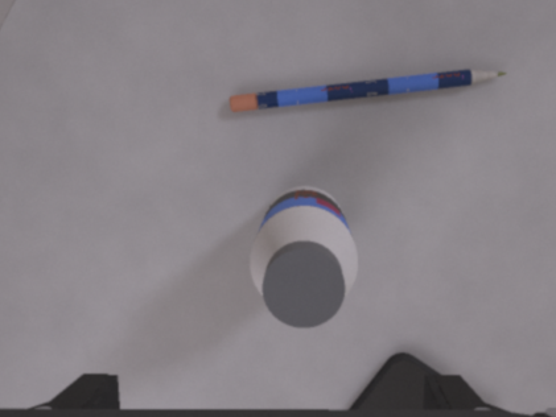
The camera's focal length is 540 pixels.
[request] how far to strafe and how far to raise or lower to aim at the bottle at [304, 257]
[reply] 0.8 centimetres to the right; 2.1 centimetres up
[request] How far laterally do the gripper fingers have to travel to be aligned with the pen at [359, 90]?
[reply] 3.5 centimetres to the right
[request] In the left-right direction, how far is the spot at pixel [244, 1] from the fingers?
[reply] 2.4 centimetres to the left
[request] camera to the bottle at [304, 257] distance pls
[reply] approximately 19.1 centimetres
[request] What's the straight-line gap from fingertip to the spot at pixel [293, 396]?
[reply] approximately 19.7 centimetres
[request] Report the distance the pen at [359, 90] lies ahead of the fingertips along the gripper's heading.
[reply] approximately 16.2 centimetres
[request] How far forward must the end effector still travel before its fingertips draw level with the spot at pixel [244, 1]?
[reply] approximately 16.9 centimetres
